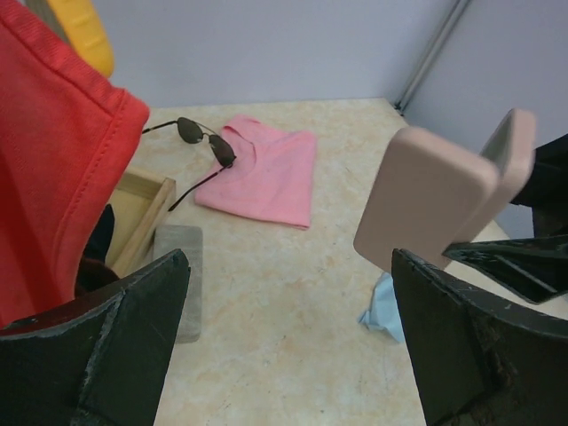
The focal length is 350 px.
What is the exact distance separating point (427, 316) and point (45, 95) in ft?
0.42

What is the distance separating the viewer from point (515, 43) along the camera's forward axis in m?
0.72

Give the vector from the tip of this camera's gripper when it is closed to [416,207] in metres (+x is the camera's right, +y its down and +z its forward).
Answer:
(0.087, -0.024, 0.089)

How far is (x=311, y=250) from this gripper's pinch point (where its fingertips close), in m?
0.43

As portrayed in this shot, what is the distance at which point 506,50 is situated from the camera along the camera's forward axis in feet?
2.41

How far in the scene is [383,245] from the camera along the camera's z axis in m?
0.29

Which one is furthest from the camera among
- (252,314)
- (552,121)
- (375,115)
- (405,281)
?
(375,115)

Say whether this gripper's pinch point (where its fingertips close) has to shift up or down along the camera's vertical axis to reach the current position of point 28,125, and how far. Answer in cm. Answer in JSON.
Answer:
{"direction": "up", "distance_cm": 4.3}

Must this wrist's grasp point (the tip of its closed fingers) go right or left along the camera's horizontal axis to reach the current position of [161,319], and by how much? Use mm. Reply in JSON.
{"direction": "left", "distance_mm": 44}

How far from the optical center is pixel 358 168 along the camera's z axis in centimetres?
74.3

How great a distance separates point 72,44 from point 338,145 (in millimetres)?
711

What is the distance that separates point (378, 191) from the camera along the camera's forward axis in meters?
0.25

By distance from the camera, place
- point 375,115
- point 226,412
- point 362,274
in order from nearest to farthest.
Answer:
point 226,412
point 362,274
point 375,115

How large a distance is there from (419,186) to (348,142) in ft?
1.93

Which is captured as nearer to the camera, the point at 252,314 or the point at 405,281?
the point at 405,281

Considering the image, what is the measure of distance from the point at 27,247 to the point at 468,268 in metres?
0.68

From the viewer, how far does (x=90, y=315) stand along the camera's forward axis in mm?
80

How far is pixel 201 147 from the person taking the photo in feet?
2.17

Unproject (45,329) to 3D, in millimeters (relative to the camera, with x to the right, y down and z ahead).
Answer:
(-48, 23, 67)

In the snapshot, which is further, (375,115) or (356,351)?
(375,115)

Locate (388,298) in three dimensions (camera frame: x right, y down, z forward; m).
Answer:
(0.158, 0.135, 0.548)

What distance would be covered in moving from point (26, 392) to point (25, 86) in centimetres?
7.2

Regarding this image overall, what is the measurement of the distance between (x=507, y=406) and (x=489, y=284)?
65.0 centimetres

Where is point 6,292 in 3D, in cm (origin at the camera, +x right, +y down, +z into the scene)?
(-11.3, 3.1, 13.7)

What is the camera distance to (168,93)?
695mm

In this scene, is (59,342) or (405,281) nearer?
(59,342)

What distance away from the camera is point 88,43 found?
98 mm
